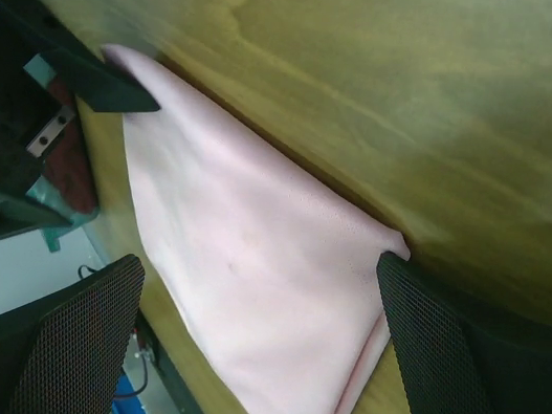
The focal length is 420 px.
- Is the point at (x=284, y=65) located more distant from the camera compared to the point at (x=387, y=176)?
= Yes
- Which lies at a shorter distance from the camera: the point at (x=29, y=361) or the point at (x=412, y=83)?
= point at (x=29, y=361)
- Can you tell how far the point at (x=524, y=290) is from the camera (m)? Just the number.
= 0.116
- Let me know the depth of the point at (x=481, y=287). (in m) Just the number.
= 0.127
